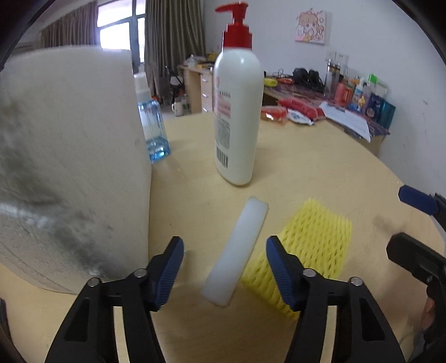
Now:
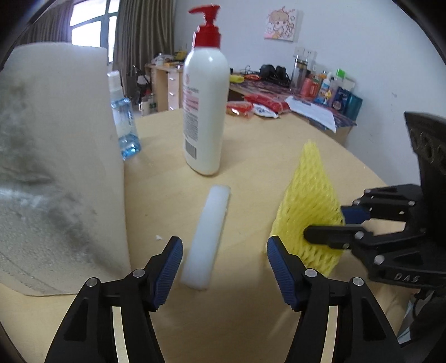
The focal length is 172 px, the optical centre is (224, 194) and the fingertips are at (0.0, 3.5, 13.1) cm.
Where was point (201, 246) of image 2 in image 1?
[226, 262]
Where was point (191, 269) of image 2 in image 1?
[213, 284]
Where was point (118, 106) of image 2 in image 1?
[146, 108]
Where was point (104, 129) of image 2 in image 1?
[127, 135]
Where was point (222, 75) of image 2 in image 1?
[255, 78]
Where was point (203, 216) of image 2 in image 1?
[231, 231]
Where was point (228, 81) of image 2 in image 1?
[262, 84]
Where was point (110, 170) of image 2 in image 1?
[133, 176]
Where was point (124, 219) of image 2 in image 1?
[147, 227]
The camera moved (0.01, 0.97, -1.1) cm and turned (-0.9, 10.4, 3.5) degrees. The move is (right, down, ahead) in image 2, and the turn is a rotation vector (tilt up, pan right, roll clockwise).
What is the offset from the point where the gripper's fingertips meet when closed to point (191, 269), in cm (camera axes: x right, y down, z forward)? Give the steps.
In image 1: (213, 284)
Lens distortion: too large to triangulate
Depth ≈ 12.2 cm
Right of the camera ≈ -2.6 cm
Down from the camera ≈ 5.8 cm
Offset = (right, down, depth) - fingertips = (-2.6, 5.8, 12.2) - (0.0, 3.5, 13.1) = (-2.6, 2.3, -0.9) cm
Between the fingers? no
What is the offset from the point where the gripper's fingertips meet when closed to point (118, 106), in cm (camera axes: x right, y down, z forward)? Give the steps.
In image 1: (146, 108)
Lens distortion: too large to triangulate
Depth ≈ 16.8 cm
Right of the camera ≈ -13.5 cm
Down from the camera ≈ -11.3 cm
Offset = (right, down, depth) - fingertips = (-13.5, -11.3, 16.8) - (0.0, 3.5, 13.1) = (-13.5, -14.8, 3.7) cm
Between the fingers? no
